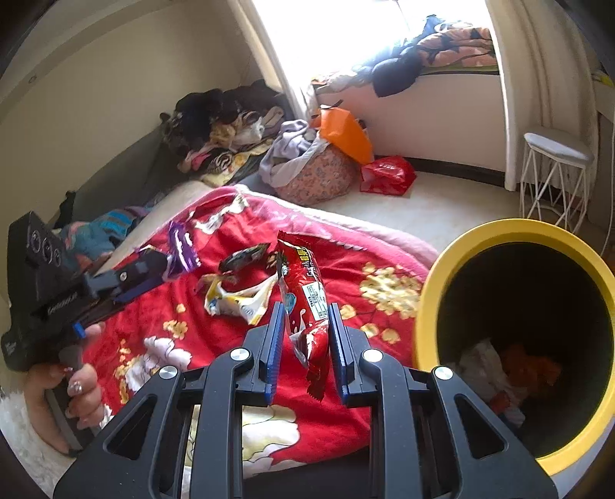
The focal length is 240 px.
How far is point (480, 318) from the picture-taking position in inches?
9.71

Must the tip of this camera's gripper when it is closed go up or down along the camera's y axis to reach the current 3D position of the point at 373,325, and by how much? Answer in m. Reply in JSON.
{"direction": "down", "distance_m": 0.035}

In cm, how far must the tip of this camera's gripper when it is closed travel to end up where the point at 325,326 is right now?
2.1

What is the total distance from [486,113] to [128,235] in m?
2.241

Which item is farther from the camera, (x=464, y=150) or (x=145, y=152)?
(x=145, y=152)

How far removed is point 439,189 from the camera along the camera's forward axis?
1178 mm

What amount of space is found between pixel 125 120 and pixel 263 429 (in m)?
2.630

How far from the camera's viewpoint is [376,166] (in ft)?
4.484

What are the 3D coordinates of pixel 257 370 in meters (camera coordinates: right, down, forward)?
(-0.017, 0.042, 0.075)

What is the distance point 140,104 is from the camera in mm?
1553

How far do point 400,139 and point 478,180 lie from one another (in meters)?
0.572

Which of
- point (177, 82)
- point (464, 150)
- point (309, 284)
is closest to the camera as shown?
point (309, 284)

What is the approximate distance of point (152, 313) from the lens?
1.092 feet

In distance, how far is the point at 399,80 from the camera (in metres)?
0.972

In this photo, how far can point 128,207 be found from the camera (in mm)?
1343

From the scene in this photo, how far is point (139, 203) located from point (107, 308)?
205.5 centimetres

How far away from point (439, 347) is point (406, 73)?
4.400 ft

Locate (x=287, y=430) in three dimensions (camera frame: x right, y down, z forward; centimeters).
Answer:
(-1.6, 15.3, 15.9)

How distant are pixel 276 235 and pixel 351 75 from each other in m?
1.474

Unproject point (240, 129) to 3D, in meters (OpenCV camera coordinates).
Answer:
(-0.478, -0.901, 1.523)

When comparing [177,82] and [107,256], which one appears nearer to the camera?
[107,256]

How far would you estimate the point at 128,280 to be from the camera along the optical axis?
0.434 ft

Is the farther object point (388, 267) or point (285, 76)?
point (285, 76)

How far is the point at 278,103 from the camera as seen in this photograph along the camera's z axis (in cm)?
161.3

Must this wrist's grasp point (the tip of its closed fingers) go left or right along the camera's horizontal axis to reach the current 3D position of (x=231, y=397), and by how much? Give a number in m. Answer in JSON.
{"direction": "left", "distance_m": 0.023}

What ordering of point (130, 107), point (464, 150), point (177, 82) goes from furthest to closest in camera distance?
point (177, 82) > point (130, 107) > point (464, 150)

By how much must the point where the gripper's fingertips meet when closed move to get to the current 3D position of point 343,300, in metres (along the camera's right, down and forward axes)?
(0.039, 0.017, 0.123)
